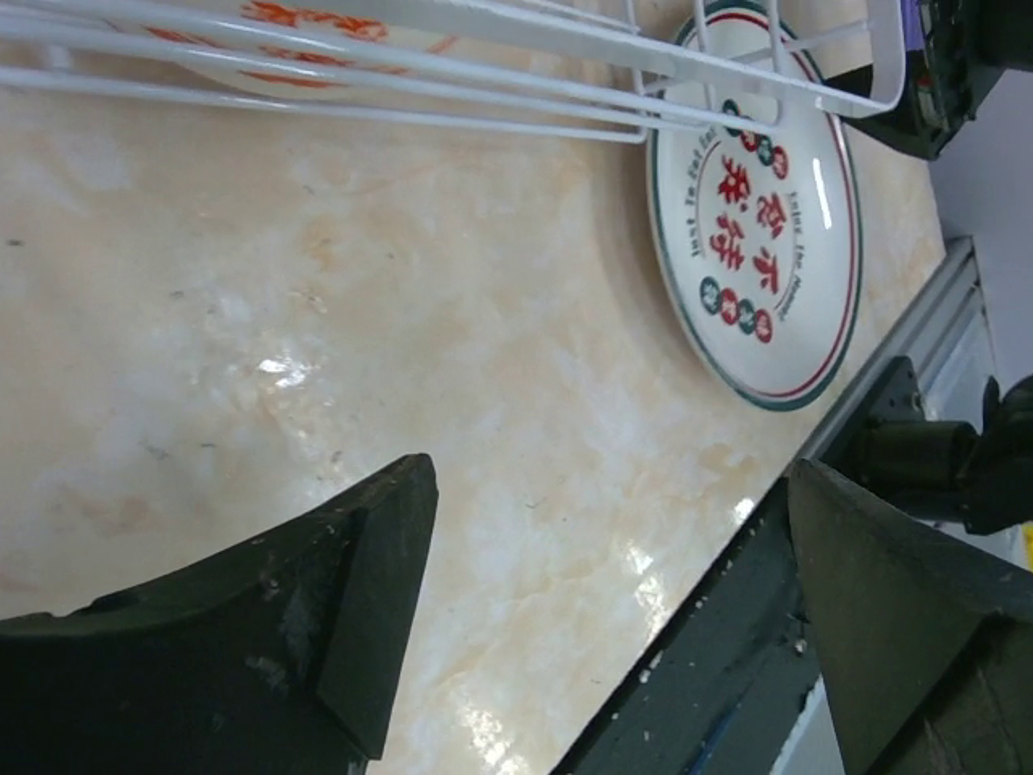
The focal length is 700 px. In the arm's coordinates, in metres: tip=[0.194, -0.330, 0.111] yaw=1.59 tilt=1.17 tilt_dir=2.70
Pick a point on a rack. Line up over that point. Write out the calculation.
Rack: at (546, 104)
Going straight down, the gripper lands at: (376, 470)
Offset right in the image ~ 0.057 m
Offset up in the image ~ 0.136 m
Image right, in the arm's axes = (cos(yaw), sin(yaw)) = (cos(1.59), sin(1.59)) = (-0.019, 1.000)
Image up, in the arm's axes = (-sin(yaw), cos(yaw)) = (-1.000, -0.019)
Move = offset right * image right + offset up * image up = 0.057 * (-0.019, 1.000) + 0.136 * (-1.000, -0.019) = (-0.137, 0.054) m
Target = tip + move = (0.194, -0.330) + (-0.137, 0.054) = (0.057, -0.276) m
Length of the move = sqrt((-0.137)**2 + 0.054**2) = 0.147 m
Lined up to begin with (within 0.02 m)? 0.147 >= 0.02, so no
